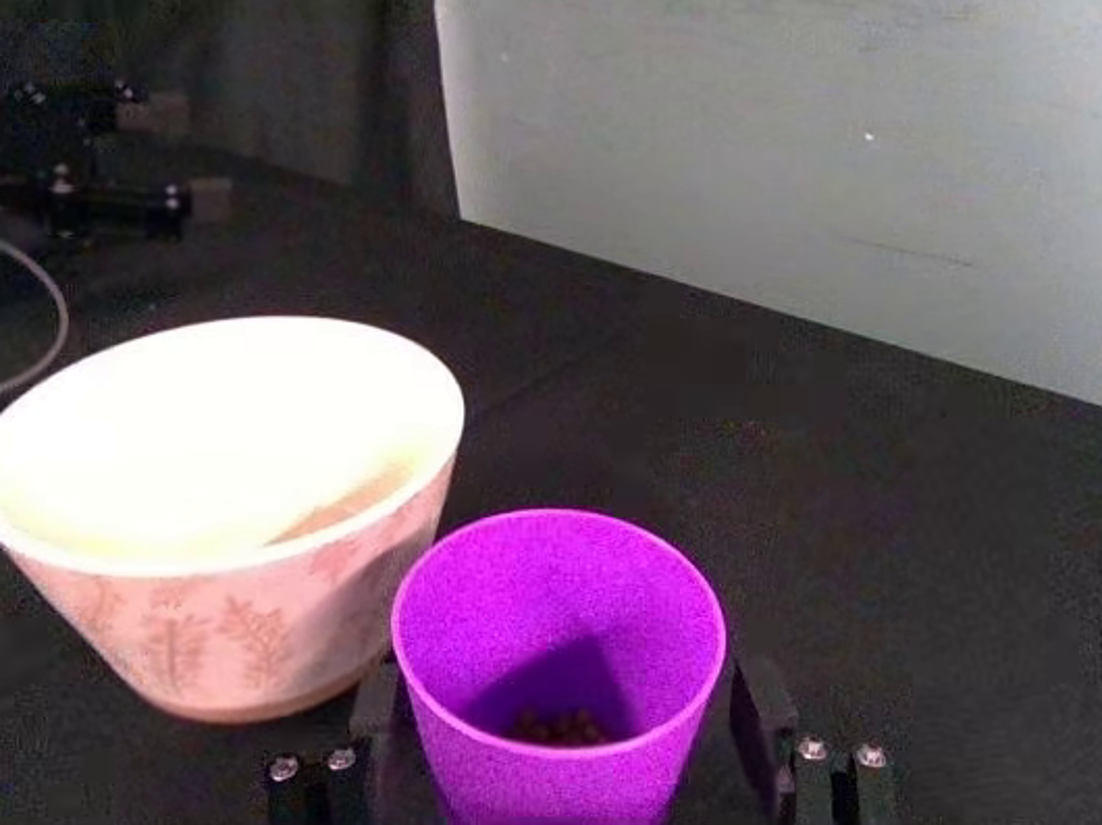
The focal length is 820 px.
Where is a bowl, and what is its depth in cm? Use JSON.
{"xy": [223, 489], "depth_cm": 29.5}
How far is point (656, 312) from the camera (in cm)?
47.5
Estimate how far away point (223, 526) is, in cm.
29.1
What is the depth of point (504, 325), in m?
0.469
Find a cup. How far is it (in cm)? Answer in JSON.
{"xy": [558, 674], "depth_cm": 17.0}
